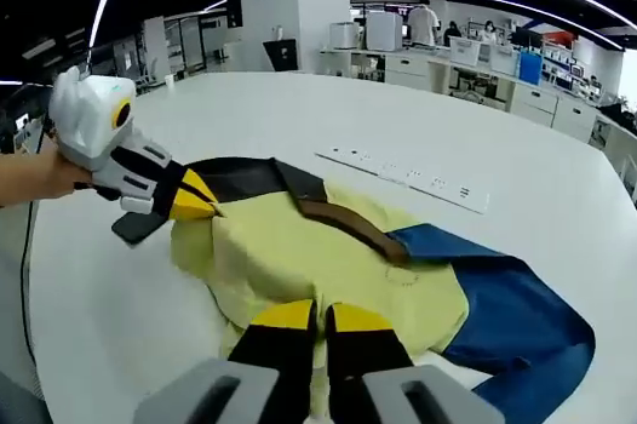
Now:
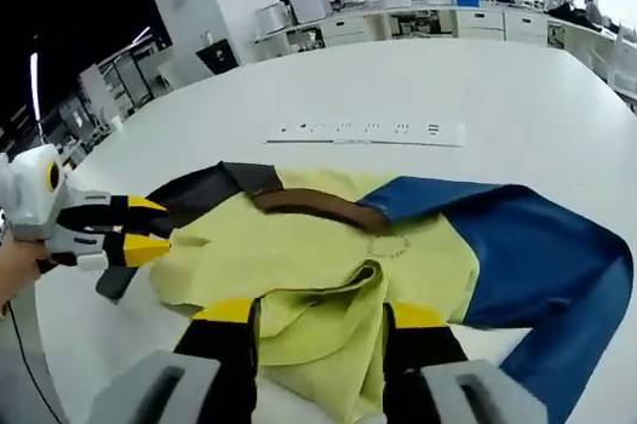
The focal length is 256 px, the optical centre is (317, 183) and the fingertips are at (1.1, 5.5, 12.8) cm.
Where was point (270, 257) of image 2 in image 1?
[300, 255]
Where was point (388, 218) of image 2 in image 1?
[408, 254]
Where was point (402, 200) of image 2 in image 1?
[423, 243]
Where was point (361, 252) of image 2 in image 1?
[377, 274]
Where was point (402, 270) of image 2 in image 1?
[406, 298]
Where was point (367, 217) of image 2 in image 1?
[392, 248]
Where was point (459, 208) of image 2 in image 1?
[465, 263]
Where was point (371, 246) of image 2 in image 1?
[387, 272]
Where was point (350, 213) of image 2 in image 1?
[379, 241]
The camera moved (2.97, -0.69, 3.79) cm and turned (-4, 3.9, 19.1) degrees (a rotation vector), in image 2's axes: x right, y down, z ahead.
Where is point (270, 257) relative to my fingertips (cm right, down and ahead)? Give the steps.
Match in image 1: (300, 255)
Lens distortion: too large to triangulate
Depth by eye ≈ 22.0 cm
Right of the camera ≈ -4.2 cm
Down from the camera ≈ 6.7 cm
Offset = (right, down, depth) − fingertips = (-4.2, 6.7, 22.0) − (1.1, 5.5, 12.8) = (-5.3, 1.2, 9.2) cm
If I closed now, would that point be between the fingertips? no
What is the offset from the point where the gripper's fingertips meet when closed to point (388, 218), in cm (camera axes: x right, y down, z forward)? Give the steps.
Match in image 1: (408, 254)
Lens distortion: too large to triangulate
Depth by eye ≈ 20.6 cm
Right of the camera ≈ 5.9 cm
Down from the camera ≈ 3.0 cm
Offset = (right, down, depth) − fingertips = (5.9, 3.0, 20.6) − (1.1, 5.5, 12.8) = (4.8, -2.5, 7.8) cm
If I closed now, would that point be between the fingertips? no
